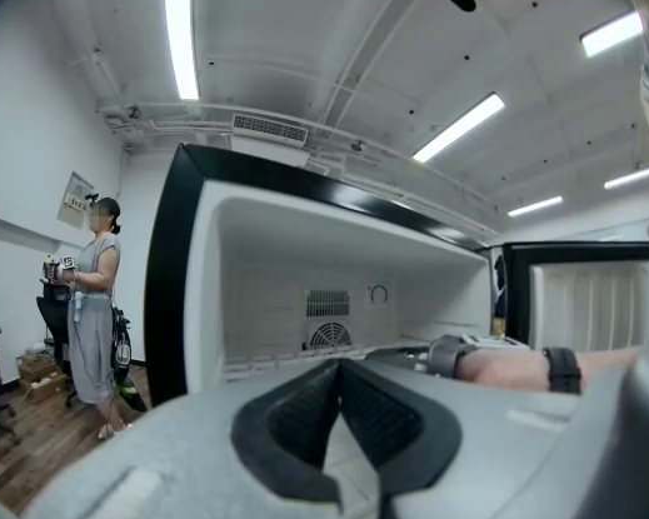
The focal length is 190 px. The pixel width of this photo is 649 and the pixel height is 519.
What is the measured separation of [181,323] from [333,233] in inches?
4.70

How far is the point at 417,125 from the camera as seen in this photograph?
7.312ft

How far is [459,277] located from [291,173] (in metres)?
0.319

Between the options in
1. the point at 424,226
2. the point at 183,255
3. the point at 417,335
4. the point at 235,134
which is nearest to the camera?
the point at 183,255

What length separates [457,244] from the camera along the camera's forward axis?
19.7 cm

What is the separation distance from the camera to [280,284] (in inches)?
11.79

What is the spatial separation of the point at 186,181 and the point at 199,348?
87 millimetres

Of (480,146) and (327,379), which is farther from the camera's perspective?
(480,146)

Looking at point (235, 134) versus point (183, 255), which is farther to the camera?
point (235, 134)

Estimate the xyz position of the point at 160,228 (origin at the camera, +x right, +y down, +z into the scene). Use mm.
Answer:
(-82, -17, 78)

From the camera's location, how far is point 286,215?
0.120m

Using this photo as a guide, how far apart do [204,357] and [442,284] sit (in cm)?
36.5

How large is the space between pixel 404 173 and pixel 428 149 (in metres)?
1.193

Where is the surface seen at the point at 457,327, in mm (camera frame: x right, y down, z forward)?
(231, 116, 276)

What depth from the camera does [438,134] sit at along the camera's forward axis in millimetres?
1635

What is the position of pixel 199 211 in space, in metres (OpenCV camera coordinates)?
(-0.065, -0.025, 0.087)

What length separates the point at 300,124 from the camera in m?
1.889

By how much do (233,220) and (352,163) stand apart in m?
2.964

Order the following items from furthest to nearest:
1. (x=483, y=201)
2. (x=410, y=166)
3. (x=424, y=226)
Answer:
1. (x=483, y=201)
2. (x=410, y=166)
3. (x=424, y=226)

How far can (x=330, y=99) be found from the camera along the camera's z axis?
1740mm

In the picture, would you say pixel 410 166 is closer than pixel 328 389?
No

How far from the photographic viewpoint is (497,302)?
0.751 feet

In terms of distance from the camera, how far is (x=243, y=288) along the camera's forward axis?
0.890ft
